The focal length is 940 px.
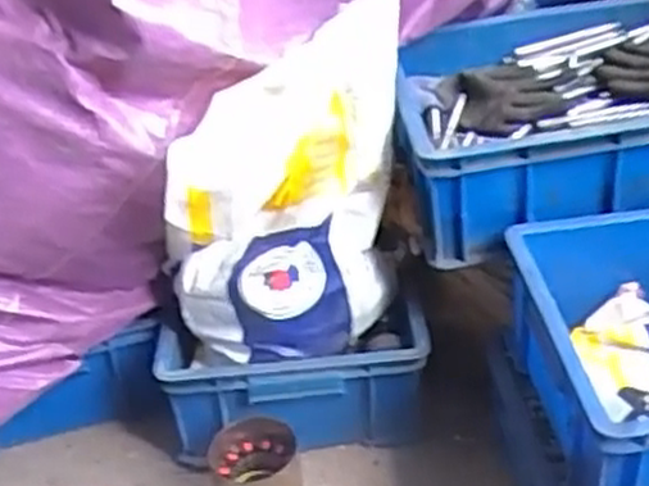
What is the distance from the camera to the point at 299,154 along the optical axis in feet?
3.084

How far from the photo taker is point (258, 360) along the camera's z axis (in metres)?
1.000

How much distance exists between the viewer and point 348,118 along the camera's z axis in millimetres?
937

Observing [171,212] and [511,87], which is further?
[511,87]

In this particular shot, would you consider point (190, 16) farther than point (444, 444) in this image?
No

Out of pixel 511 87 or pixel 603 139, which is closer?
pixel 603 139

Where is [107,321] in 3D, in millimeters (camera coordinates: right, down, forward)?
(-232, 84, 1022)

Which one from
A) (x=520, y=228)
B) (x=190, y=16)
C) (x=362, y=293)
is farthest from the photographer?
(x=362, y=293)

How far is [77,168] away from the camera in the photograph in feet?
2.908

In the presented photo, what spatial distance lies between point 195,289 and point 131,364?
14.2cm

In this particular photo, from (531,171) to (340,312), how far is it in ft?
0.831

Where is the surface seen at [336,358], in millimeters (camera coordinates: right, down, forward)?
(13, 124, 1002)

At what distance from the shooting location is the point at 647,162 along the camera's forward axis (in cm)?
91.3

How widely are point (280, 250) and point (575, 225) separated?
305 mm

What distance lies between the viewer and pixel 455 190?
36.36 inches

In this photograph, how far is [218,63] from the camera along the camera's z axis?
2.772ft

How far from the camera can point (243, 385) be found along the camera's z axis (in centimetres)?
100.6

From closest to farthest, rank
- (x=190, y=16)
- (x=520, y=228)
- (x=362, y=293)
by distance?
(x=190, y=16), (x=520, y=228), (x=362, y=293)

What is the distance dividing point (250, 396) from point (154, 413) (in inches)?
5.52

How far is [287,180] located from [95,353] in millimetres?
303

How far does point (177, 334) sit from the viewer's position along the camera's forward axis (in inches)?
42.00

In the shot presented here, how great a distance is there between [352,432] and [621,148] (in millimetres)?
437

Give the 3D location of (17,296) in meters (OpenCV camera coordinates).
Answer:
(-0.310, 0.055, 0.976)
